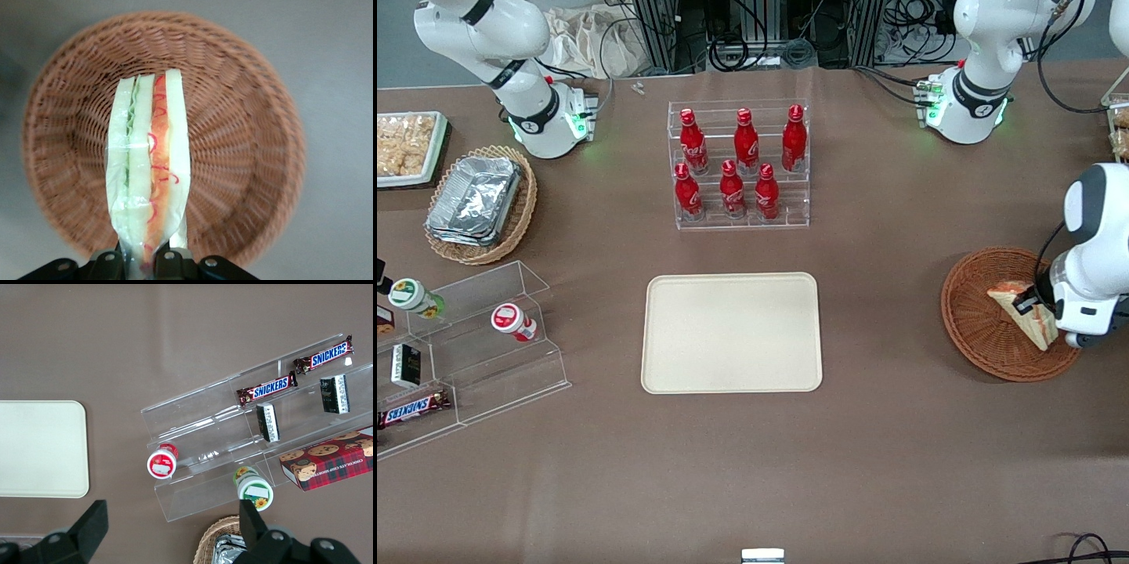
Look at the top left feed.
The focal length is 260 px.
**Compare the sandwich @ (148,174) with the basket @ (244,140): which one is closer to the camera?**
sandwich

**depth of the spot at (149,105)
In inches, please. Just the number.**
6.2

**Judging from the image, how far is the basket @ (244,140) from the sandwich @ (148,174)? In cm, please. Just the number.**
17.4

